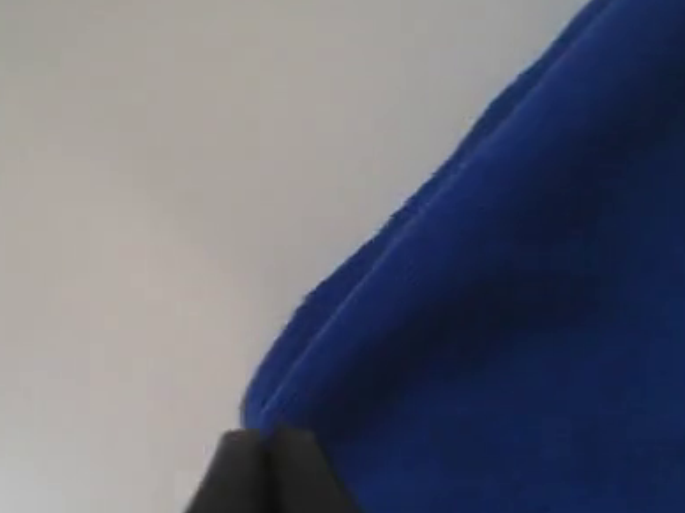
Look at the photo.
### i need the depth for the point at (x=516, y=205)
approximately 19.1 cm

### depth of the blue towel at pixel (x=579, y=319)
approximately 19.3 cm

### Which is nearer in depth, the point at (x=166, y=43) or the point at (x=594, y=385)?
the point at (x=594, y=385)

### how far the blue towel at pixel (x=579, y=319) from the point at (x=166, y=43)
approximately 13.5 cm

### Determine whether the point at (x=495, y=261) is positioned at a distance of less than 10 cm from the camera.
nope

